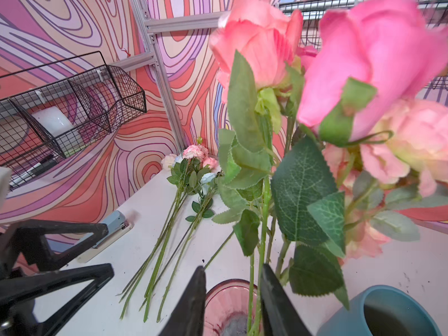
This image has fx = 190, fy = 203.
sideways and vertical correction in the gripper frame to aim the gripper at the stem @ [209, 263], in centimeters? left by 5.8 centimetres / down by 33.3 centimetres
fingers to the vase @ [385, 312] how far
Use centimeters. approximately 26.6 centimetres
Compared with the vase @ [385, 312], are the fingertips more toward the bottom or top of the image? top
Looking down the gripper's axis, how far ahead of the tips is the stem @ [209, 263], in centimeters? approximately 26.8 centimetres
